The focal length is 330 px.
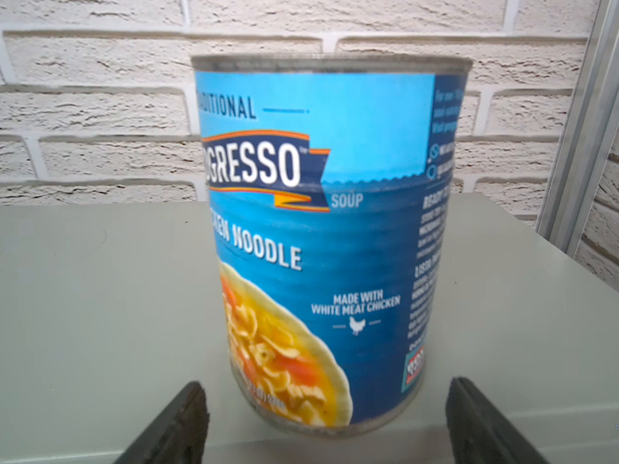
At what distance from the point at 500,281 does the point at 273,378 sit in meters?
0.148

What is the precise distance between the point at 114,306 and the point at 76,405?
0.058m

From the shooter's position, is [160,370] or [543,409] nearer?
[543,409]

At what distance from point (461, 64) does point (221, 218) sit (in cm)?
7.5

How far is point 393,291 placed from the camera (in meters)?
0.093

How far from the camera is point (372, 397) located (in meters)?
0.108

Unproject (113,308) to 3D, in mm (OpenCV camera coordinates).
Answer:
(-101, 37, 179)

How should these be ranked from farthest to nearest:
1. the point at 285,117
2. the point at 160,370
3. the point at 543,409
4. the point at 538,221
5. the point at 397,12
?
1. the point at 538,221
2. the point at 397,12
3. the point at 160,370
4. the point at 543,409
5. the point at 285,117

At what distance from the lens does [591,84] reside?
31.6 centimetres

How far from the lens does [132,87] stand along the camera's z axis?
33.4 centimetres

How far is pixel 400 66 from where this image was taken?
70 mm

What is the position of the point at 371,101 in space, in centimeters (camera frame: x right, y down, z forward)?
(1.4, -2.8, 7.2)

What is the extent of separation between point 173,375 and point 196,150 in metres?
0.271

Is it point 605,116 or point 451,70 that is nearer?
point 451,70

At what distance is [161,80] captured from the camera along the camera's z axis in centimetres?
33.1

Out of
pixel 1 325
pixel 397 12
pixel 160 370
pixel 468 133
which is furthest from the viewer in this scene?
pixel 468 133

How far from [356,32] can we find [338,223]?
0.973 ft

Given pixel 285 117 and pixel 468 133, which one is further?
pixel 468 133

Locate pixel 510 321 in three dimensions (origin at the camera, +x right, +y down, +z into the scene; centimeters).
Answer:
(10.0, 4.1, 16.1)

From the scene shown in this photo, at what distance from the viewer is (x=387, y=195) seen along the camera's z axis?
8.1cm

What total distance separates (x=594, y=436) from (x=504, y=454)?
0.105 metres

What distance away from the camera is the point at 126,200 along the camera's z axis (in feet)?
1.284

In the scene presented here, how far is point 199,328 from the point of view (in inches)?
6.51
